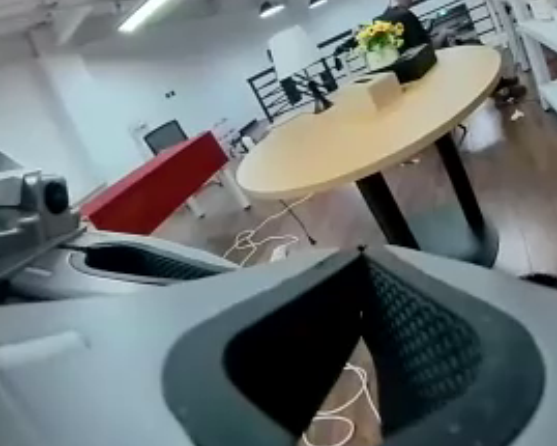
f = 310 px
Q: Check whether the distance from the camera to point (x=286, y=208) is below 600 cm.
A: Yep.
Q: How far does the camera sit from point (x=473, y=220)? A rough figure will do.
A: 117 cm.
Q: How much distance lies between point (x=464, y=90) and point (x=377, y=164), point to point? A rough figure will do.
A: 30 cm.
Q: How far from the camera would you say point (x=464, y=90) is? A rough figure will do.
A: 60 cm.
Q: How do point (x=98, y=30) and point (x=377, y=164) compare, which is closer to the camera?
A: Point (x=377, y=164).
